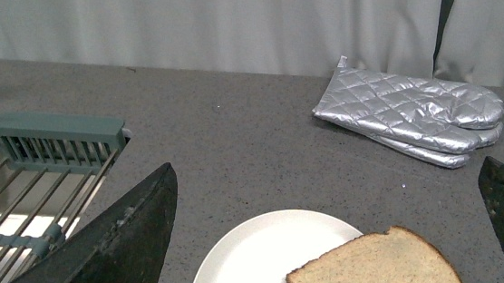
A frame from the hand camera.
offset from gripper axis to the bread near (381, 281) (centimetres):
right: 7, then down: 23
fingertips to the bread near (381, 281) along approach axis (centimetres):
12
